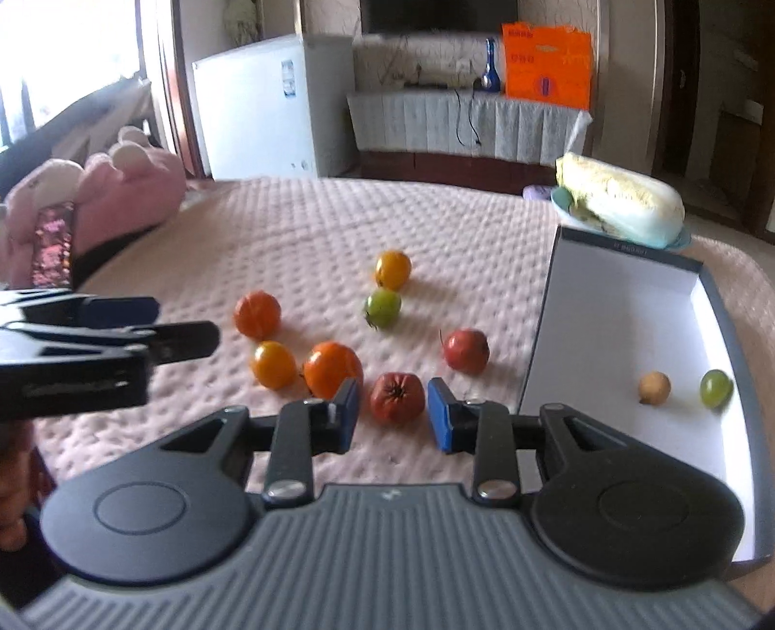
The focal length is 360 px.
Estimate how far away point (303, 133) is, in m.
1.681
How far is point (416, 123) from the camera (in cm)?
167.0
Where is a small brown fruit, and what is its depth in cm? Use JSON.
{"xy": [655, 385], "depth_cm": 18.7}
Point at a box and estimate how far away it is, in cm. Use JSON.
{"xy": [550, 64], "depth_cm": 124.0}
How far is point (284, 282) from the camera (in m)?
0.348
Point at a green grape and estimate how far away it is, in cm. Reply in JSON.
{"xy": [383, 305], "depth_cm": 27.9}
